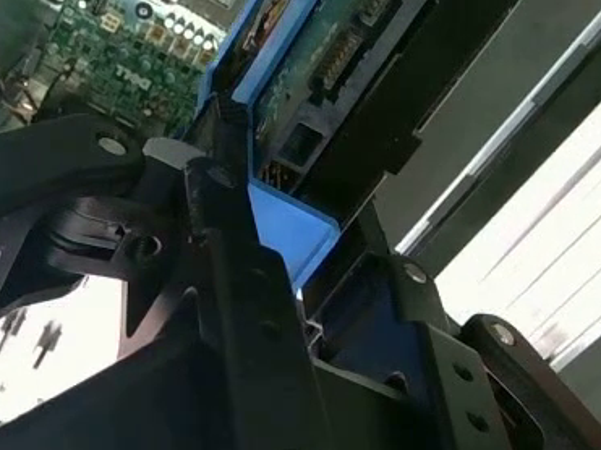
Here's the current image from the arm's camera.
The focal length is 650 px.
How far off is the surface at (x=258, y=285) from the surface at (x=2, y=229), in centimetres? Tell me briefly.
=> My estimate is 3.8 centimetres.
Tell which is farther away: the surface at (x=2, y=229) or the surface at (x=256, y=125). Tell me briefly.
=> the surface at (x=256, y=125)
Roughly how far is the surface at (x=256, y=125) from the surface at (x=567, y=407) in the actual scene, in centimetres? Tell me briefly.
=> approx 8.0 centimetres
